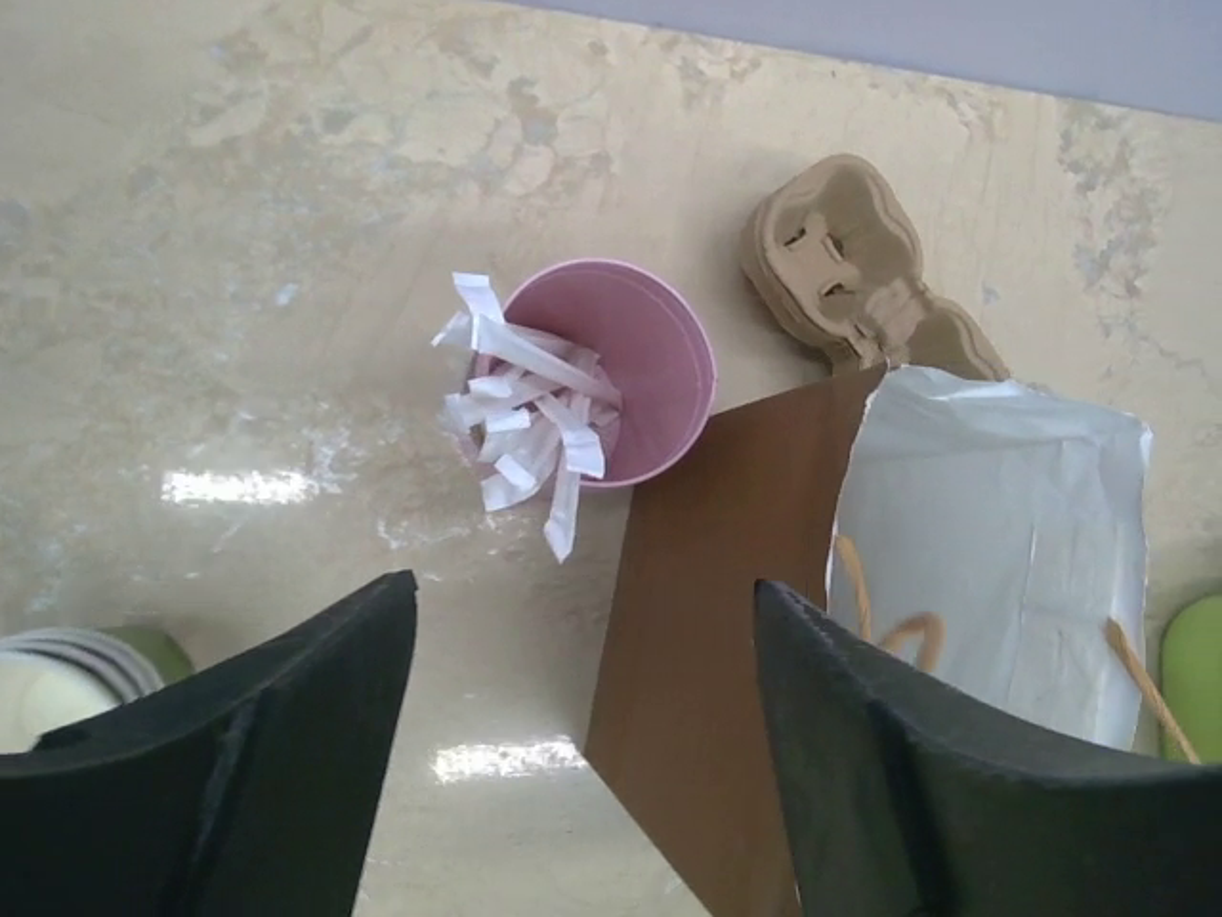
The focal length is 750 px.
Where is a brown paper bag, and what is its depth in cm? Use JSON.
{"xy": [739, 514], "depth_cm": 33.0}
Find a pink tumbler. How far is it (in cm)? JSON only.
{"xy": [608, 306], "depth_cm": 38.8}
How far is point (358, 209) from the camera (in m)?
0.45
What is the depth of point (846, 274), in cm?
51.3
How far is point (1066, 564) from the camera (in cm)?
29.7
